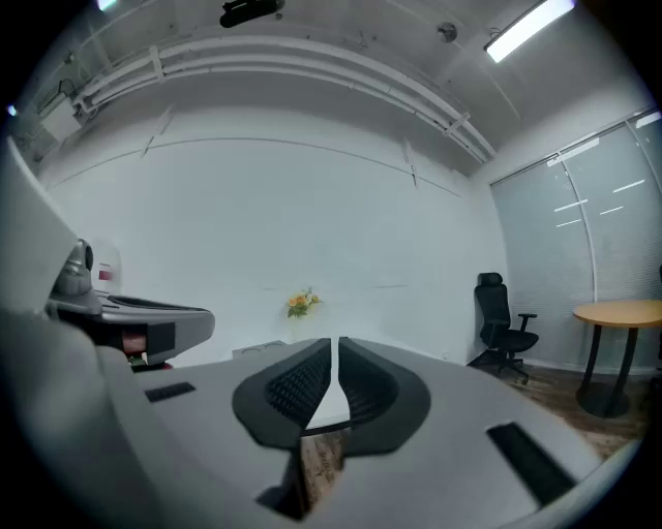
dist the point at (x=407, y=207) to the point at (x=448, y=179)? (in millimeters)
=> 1083 millimetres
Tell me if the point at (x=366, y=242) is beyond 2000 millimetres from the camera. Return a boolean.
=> False
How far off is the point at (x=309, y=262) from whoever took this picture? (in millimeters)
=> 926 millimetres
